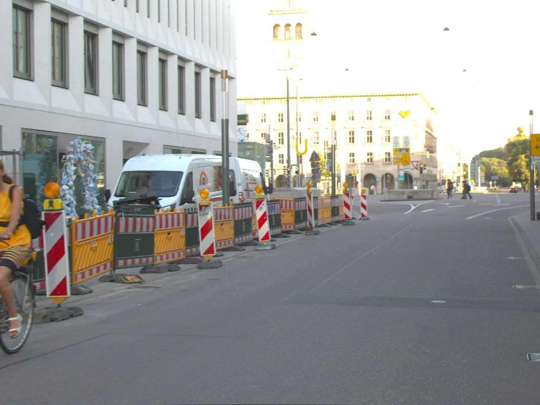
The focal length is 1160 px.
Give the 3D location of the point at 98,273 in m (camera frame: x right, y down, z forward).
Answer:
(-2.64, 1.09, 17.77)

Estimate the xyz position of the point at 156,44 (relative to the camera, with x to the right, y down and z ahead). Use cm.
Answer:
(-408, -563, 4126)

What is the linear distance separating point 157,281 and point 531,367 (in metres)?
10.2

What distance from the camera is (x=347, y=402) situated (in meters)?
8.24

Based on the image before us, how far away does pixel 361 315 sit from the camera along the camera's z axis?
541 inches

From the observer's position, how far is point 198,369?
9510 millimetres

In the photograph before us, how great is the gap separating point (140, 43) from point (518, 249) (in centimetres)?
1693

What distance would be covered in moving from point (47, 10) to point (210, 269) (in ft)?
40.6

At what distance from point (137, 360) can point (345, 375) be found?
1.78 m

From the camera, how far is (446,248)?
27276 millimetres

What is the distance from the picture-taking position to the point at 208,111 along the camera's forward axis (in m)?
48.8

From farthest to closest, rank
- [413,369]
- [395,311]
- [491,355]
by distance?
[395,311], [491,355], [413,369]

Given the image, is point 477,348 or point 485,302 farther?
point 485,302

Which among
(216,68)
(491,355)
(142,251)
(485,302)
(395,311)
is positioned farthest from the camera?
(216,68)

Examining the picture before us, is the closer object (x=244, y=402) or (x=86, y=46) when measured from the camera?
(x=244, y=402)

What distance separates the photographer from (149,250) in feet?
66.2

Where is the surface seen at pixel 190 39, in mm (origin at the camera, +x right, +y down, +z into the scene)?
(-3117, -6344, 45282)

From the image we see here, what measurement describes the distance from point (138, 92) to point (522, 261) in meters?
18.8

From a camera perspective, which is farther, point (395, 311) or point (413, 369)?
point (395, 311)

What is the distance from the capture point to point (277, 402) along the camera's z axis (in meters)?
8.14

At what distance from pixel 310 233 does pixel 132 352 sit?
24689mm

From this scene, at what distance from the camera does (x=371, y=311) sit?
14260 millimetres

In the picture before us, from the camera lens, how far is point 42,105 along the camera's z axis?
3051cm
